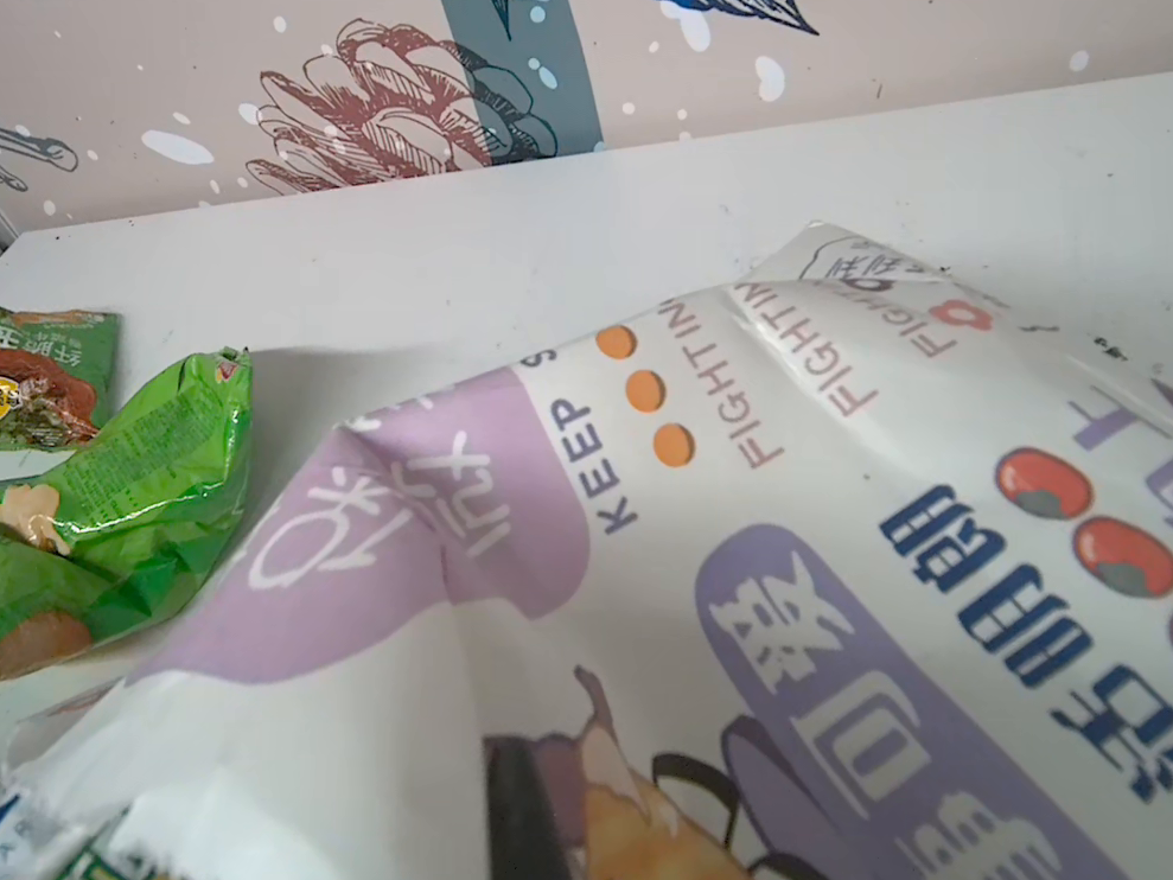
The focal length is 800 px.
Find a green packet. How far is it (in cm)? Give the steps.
Pixel: (67, 558)
Endpoints: (46, 472), (140, 629)
Apparent span = sqrt((140 - 46)**2 + (629 - 472)**2) = 183 px
True span ~ 8.3 cm
Distance from the camera = focal length * true span / apparent span = 800 * 8.3 / 183 = 36.3 cm
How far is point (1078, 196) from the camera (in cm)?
38.9
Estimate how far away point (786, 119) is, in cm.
51.8
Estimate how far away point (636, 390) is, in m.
0.15
